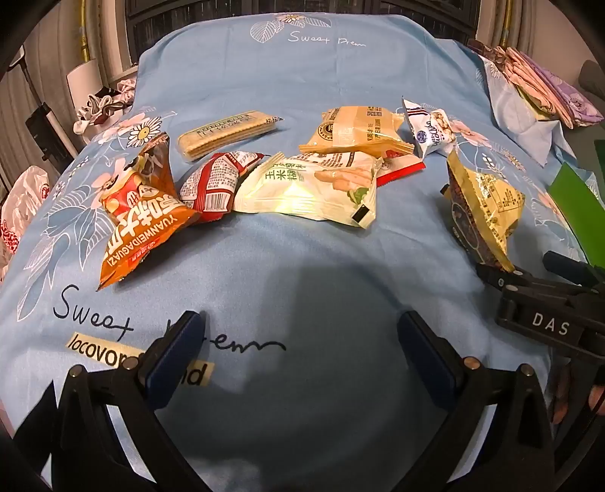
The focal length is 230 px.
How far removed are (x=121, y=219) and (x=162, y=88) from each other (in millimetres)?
481

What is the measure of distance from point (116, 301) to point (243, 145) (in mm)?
183

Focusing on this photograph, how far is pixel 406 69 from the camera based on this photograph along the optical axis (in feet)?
1.255

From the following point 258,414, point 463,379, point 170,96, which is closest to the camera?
point 463,379

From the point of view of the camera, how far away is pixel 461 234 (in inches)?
5.34

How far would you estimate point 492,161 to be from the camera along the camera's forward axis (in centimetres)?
23.4

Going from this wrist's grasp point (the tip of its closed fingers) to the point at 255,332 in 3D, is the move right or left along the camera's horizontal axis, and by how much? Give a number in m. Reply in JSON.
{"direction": "left", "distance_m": 0.022}

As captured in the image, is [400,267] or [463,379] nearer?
[463,379]

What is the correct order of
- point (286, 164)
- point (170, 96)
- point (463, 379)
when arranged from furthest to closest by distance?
point (170, 96) → point (286, 164) → point (463, 379)

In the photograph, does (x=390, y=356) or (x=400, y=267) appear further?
(x=400, y=267)

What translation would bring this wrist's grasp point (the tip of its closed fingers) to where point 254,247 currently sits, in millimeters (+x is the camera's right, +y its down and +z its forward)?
(-29, -36, 8)

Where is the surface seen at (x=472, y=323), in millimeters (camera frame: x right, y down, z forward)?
(99, 44, 103)

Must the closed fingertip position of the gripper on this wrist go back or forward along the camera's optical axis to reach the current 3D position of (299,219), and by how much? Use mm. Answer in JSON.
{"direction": "forward", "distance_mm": 22}

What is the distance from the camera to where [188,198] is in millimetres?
154

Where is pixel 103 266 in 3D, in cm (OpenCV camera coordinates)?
(-11.4, 1.0, 9.7)

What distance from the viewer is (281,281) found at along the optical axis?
4.88 inches

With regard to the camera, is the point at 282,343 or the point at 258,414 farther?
the point at 282,343

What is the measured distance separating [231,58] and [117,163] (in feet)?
1.149

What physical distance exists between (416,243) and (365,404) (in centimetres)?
10.4

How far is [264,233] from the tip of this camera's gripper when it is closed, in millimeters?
52

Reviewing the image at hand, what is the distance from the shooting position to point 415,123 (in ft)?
0.651

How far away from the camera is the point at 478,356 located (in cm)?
9.1

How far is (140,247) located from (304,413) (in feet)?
0.382

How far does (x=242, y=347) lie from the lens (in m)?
0.100

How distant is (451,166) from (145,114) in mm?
478

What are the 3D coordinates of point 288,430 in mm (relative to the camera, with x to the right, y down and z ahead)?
(-6, 77, 76)

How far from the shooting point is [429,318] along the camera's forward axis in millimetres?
108
